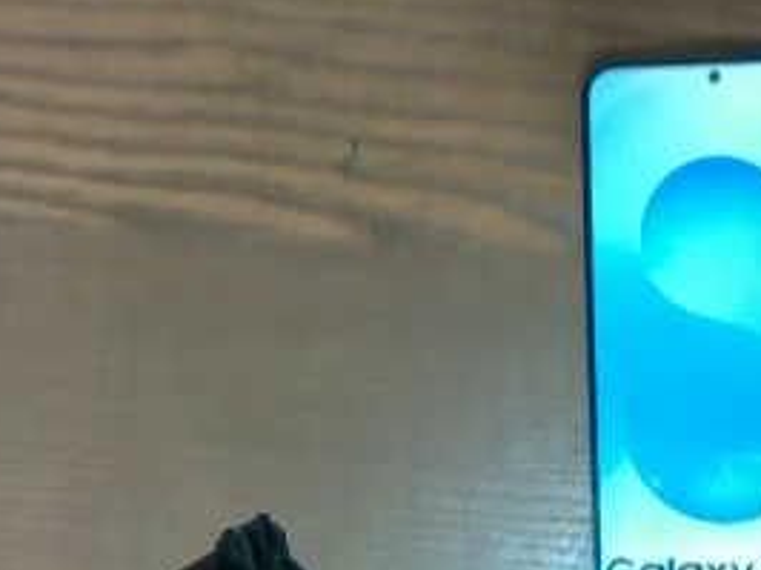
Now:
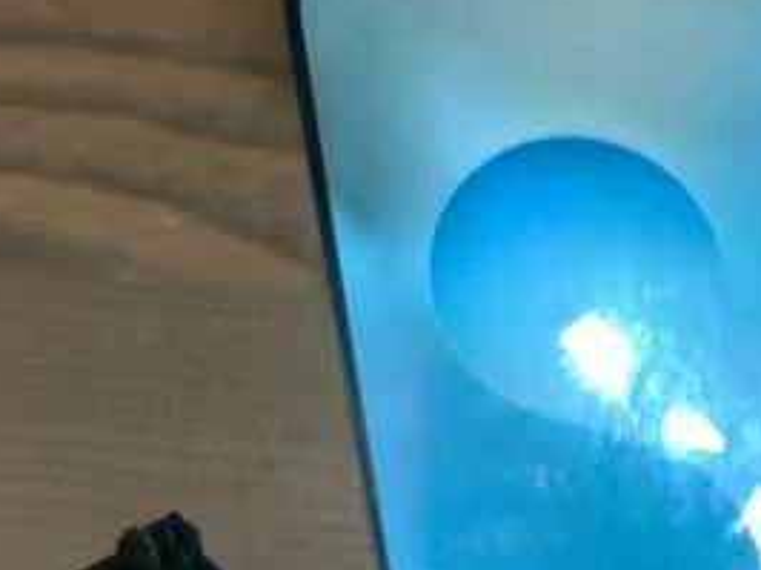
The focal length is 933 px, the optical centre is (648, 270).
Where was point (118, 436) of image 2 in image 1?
[438, 348]
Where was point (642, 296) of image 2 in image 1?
[756, 242]
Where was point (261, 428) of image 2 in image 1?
[525, 340]
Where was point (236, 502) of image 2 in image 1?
[501, 392]
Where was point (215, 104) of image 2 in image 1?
[530, 151]
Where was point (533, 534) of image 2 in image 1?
[688, 394]
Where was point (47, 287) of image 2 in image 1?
[416, 253]
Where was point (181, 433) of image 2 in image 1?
[476, 345]
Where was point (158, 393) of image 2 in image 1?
[468, 319]
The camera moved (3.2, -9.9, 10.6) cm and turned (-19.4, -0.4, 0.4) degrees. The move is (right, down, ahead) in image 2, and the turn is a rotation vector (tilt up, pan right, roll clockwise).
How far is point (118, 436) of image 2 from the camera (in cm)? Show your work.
Match in image 1: (438, 348)
Lens distortion: small
Corrected for the turn = (438, 348) rotated by (19.4, 0.4, -0.4) degrees = (438, 28)
Shift in y = 28 - 436 = -408 px
Pixels from centre = 28 - 270 = -242 px
Depth = (focal length * move down - pixels from centre * move ahead) / shift = (933 * (-9.9) - (-242) * 10.6) / (-408) = (-9236.7 - (-2565.2)) / (-408) = -6671.5 / (-408) = 16.4 cm
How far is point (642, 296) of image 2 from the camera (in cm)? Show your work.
Match in image 1: (756, 242)
Lens distortion: small
Corrected for the turn = (756, 242) rotated by (19.4, 0.4, -0.4) degrees = (769, -91)
Shift in y = -91 - 296 = -387 px
Pixels from centre = -91 - 270 = -361 px
Depth = (focal length * move down - pixels from centre * move ahead) / shift = (933 * (-9.9) - (-361) * 10.6) / (-387) = (-9236.7 - (-3826.6)) / (-387) = -5410.1 / (-387) = 14.0 cm
